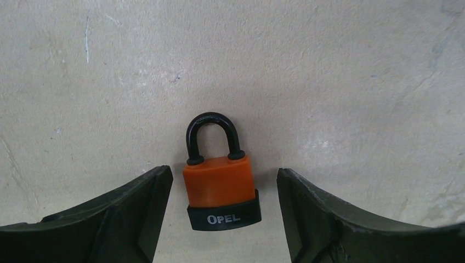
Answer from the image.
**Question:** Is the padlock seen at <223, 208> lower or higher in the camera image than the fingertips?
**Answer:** lower

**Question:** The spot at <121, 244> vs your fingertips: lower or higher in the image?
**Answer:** lower

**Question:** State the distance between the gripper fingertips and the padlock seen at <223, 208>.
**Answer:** about 0.022 metres

